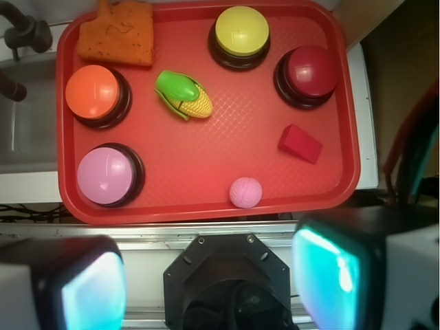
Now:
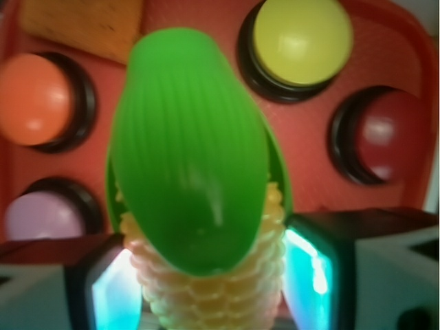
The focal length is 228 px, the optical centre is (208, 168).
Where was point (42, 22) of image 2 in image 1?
[95, 48]
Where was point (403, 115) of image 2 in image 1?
[314, 58]
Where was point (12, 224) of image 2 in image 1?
[84, 173]
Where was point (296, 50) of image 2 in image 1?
[241, 36]
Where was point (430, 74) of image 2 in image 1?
[331, 35]
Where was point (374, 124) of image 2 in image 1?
[297, 66]
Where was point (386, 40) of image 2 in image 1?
[297, 24]
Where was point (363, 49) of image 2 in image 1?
[284, 33]
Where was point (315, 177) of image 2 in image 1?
[277, 112]
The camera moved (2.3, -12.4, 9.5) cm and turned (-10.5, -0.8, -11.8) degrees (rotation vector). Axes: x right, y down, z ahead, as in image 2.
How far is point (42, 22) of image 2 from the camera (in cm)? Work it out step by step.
Match in image 1: (95, 48)
Lens distortion: too large to triangulate
Depth by eye ≈ 16.1 cm
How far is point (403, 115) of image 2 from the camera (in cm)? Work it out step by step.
Match in image 1: (314, 58)
Lens distortion: too large to triangulate
Depth by eye ≈ 16.6 cm
